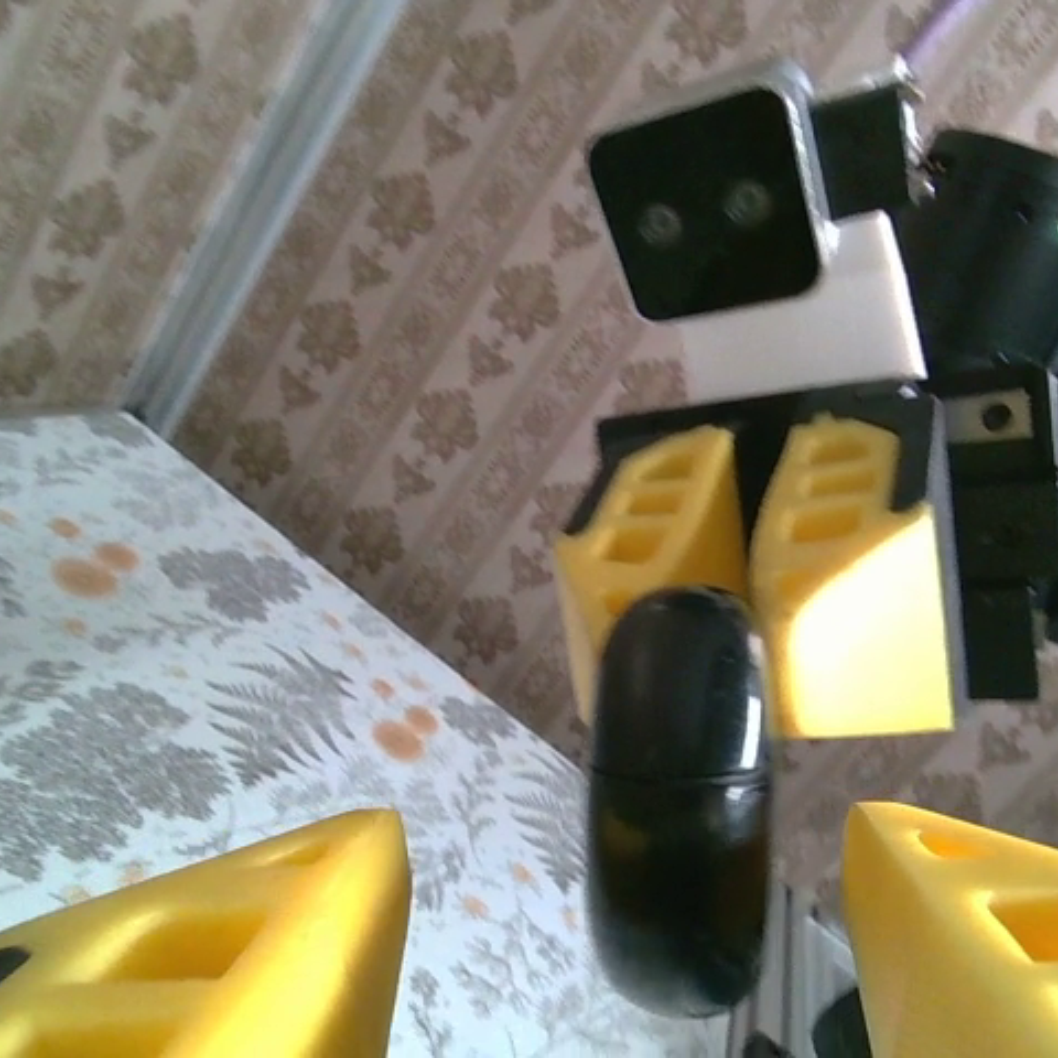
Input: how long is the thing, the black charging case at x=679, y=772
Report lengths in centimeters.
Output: 4.5 cm
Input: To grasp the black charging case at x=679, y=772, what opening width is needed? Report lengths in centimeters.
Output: 1.9 cm
